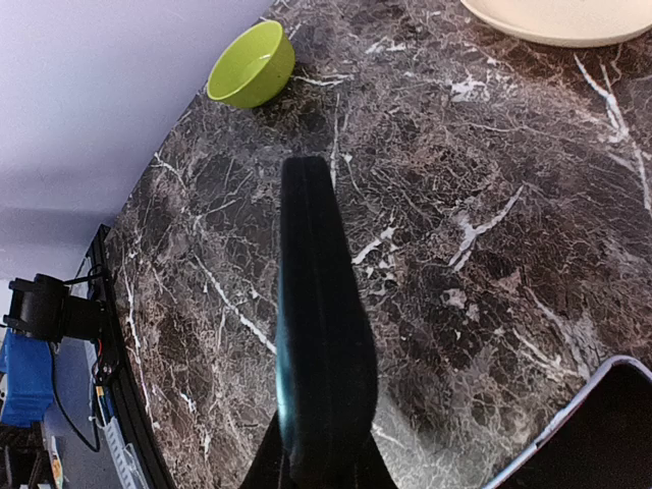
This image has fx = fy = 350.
### In this photo, does pixel (523,288) lie less than 5 inches from the point the shot was taken from?
No

### Need depth of pixel (59,170) from the camera. Reply in plain English.
The z-distance from the camera to pixel (59,170) is 19.4 inches.

### What's the camera depth reading for pixel (273,386)? Reply in plain English.
Relative to the camera, pixel (273,386) sits at a depth of 10.1 inches.

### Depth check: which is nearer the camera, pixel (539,202) or pixel (160,341)? Reply in plain English.
Comparing pixel (539,202) with pixel (160,341), the nearer to the camera is pixel (539,202).

### Distance of pixel (157,144) relative to pixel (584,279)? Reply in plain English.
From pixel (584,279) to pixel (157,144) it is 24.9 inches.

### Depth comparison between pixel (584,279) and pixel (157,144): which is farther? Reply in plain English.
Of pixel (584,279) and pixel (157,144), the camera is farther from pixel (157,144).

### Find the real distance, not the image one, between pixel (160,341) and pixel (523,288). Reply in plain English.
Measured point to point, pixel (160,341) and pixel (523,288) are 14.2 inches apart.

